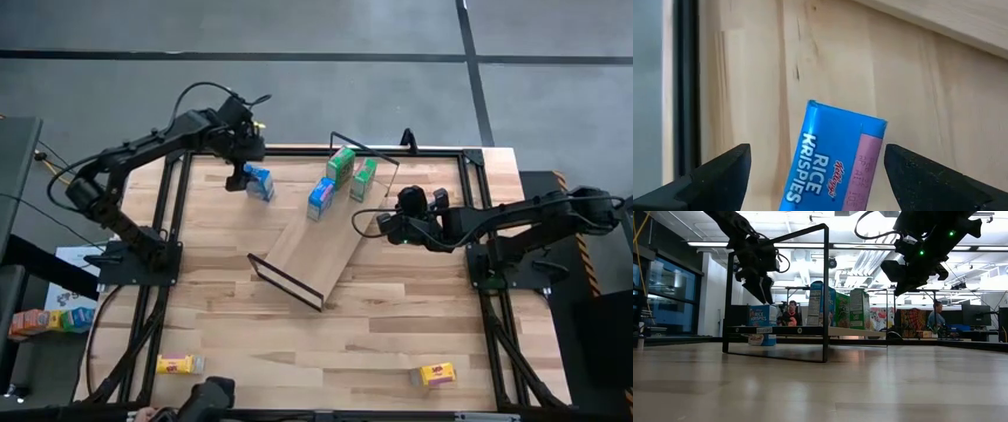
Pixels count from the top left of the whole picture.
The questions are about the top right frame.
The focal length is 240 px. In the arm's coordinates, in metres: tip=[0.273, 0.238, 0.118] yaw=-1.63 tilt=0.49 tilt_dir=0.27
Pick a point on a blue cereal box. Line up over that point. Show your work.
Blue cereal box: at (829, 178)
Going straight down, the gripper lands at: (822, 155)
Error right in the image ≈ 0.004 m
Error up in the image ≈ -0.010 m
Image right, in the arm's axes = (cos(yaw), sin(yaw)) = (cos(-1.63), sin(-1.63)) = (-0.059, -0.998)
Image up, in the arm's axes = (-sin(yaw), cos(yaw)) = (0.998, -0.059)
Move = error right × image right + error up × image up = 0.004 × (-0.059, -0.998) + (-0.010) × (0.998, -0.059) = (-0.010, -0.003) m
Target = tip + move = (0.273, 0.238) + (-0.010, -0.003) = (0.263, 0.235) m
Length of the move = √((-0.010)² + (-0.003)²) = 0.010 m
Lined up before moving (within 0.02 m)? 0.010 < 0.02, so yes
